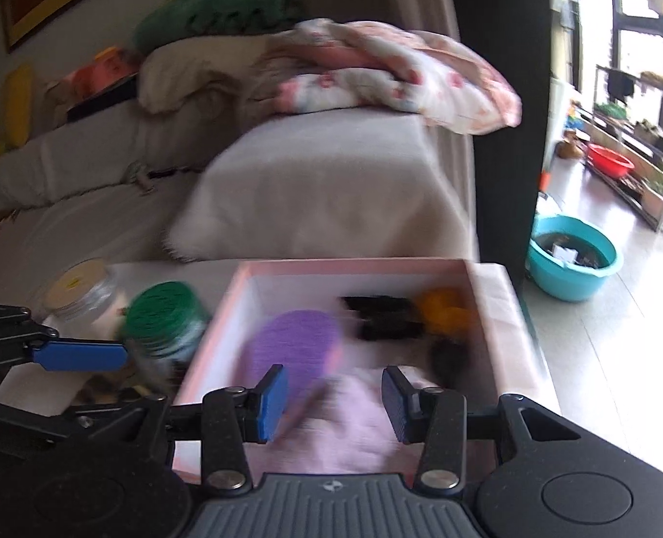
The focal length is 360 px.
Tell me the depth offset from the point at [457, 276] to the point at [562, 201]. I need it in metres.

1.336

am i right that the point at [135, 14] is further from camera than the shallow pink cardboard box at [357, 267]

yes

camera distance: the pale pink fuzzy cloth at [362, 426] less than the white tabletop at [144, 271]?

yes

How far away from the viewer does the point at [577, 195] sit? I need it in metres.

1.676

